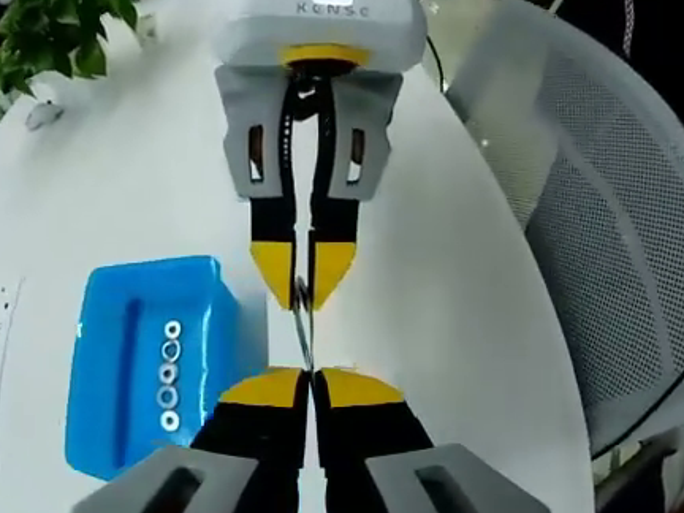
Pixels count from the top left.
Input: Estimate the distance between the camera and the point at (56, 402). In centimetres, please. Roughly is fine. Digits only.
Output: 21
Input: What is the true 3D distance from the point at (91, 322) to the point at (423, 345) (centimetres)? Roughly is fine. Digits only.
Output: 25
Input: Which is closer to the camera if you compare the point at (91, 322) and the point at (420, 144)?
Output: point at (91, 322)
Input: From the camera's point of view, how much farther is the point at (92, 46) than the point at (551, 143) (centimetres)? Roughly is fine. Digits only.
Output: 6
